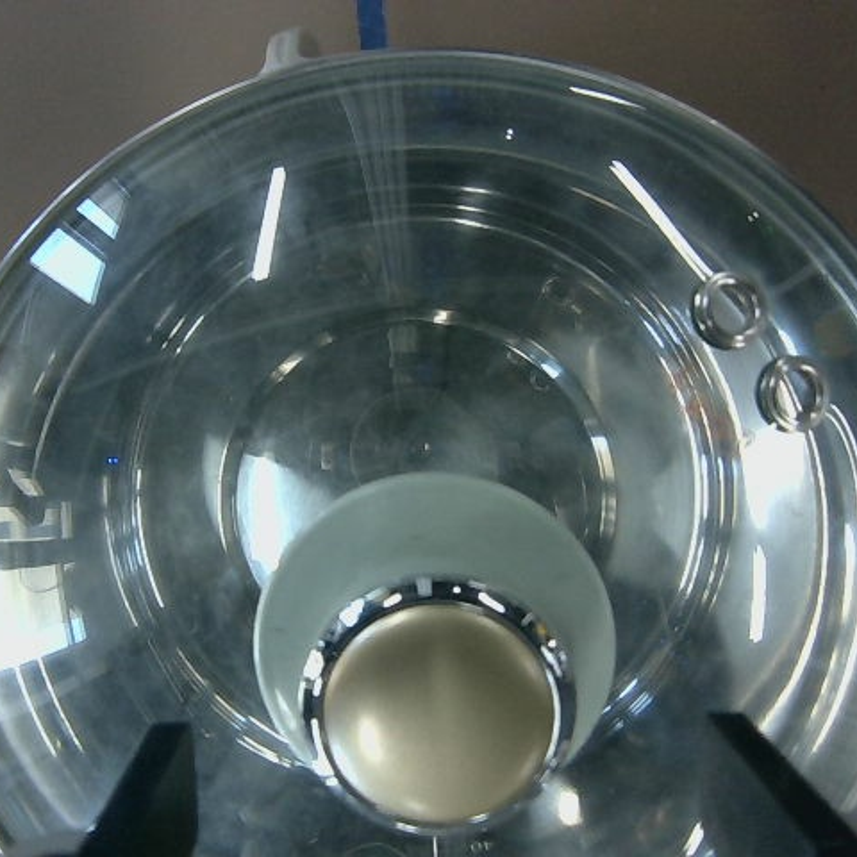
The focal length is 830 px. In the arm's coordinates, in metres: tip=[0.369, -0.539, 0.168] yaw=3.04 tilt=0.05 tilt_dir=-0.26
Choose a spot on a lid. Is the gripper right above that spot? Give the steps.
Lid: pixel (357, 213)
Going straight down, the gripper lands at: (441, 733)
Error right in the image ~ -0.019 m
Error up in the image ~ 0.112 m
Image right, in the arm's axes = (cos(yaw), sin(yaw)) = (cos(3.04), sin(3.04)) = (-0.995, 0.101)
Image up, in the arm's axes = (-sin(yaw), cos(yaw)) = (-0.101, -0.995)
Move = error right * image right + error up * image up = -0.019 * (-0.995, 0.101) + 0.112 * (-0.101, -0.995) = (0.008, -0.113) m
Target = tip + move = (0.369, -0.539) + (0.008, -0.113) = (0.377, -0.652) m
Distance to move = sqrt(0.008**2 + (-0.113)**2) = 0.113 m
Lined up (within 0.02 m)? 0.113 >= 0.02, so no
